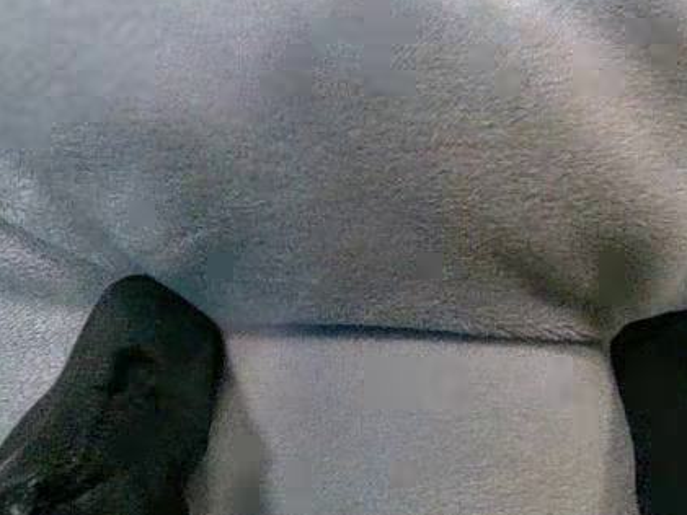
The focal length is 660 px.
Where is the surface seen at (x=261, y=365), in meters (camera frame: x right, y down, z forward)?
(-0.011, 0.015, 0.093)

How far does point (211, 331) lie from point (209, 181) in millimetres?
27

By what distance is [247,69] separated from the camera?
0.226ft

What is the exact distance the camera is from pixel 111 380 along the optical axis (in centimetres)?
6.9

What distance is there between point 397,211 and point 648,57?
3.1cm

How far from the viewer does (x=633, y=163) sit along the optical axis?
70mm

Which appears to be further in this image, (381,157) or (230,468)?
(230,468)

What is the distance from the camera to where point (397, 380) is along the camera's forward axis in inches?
3.53

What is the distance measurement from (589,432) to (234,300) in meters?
0.052

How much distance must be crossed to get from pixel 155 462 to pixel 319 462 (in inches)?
1.01

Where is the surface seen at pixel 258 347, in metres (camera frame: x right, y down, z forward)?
(-0.012, 0.013, 0.093)

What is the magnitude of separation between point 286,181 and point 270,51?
0.044 ft

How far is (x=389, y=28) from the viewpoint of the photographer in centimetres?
6.7

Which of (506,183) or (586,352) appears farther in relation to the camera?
(586,352)

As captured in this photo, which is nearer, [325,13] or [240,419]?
[325,13]

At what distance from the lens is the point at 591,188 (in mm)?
71

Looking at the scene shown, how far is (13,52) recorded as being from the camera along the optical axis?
7.2 cm

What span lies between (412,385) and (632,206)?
37 millimetres

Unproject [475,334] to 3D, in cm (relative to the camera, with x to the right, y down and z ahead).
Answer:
(1.8, 1.1, 9.0)

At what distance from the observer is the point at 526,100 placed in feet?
0.221

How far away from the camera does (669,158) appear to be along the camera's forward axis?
7.0 centimetres
